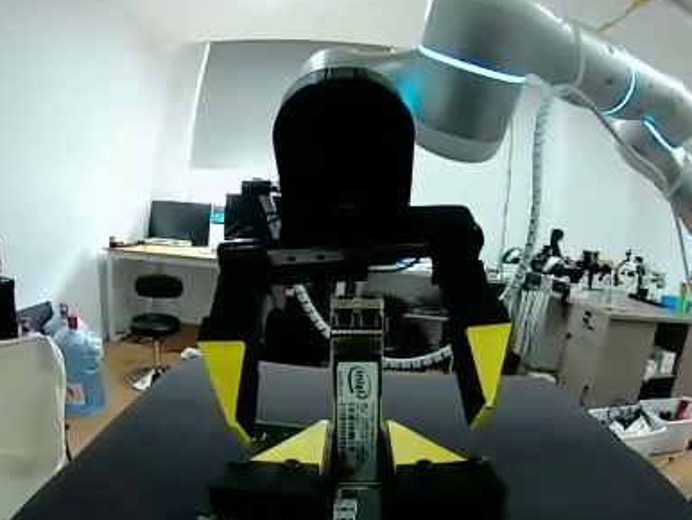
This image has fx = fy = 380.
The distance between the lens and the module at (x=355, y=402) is 10.9 centimetres.
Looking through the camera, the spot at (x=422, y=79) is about 28.4 centimetres away.
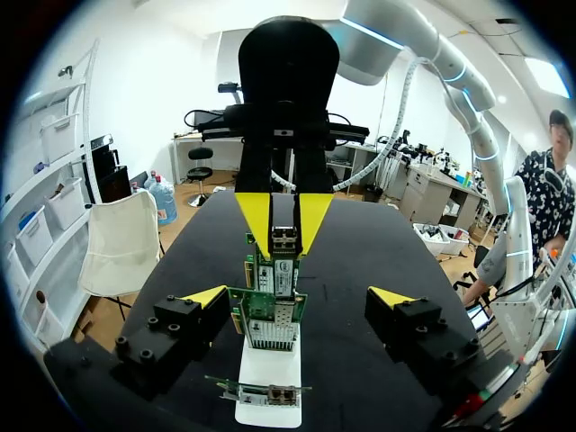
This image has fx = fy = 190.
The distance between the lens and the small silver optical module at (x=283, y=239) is 13.6 centimetres.
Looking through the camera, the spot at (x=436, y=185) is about 151.2 centimetres away.
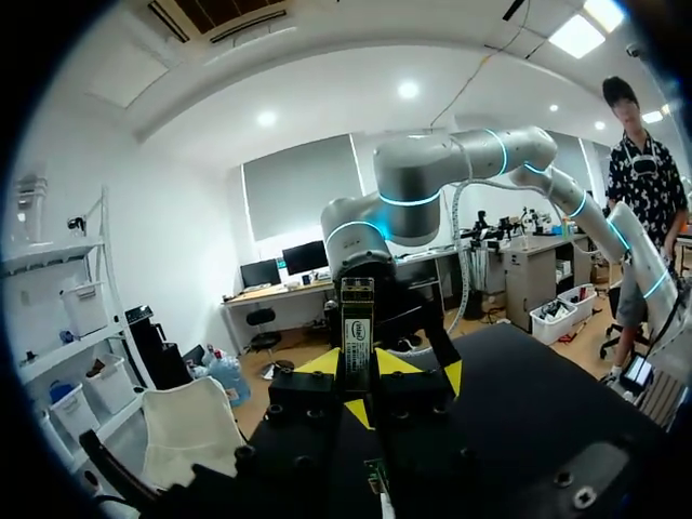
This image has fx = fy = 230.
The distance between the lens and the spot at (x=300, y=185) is 291.5 centimetres.
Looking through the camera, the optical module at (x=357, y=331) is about 11.0 centimetres away.
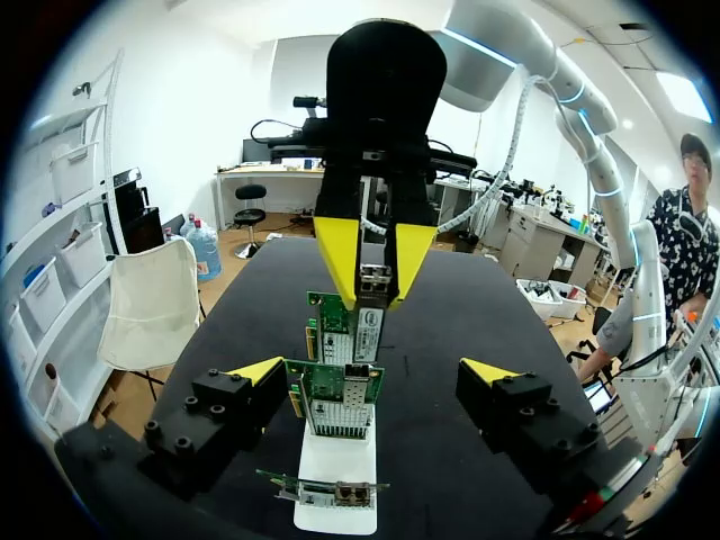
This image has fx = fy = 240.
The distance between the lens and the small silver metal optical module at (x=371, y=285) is 12.7 centimetres.
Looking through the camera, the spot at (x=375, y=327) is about 13.4 centimetres away.
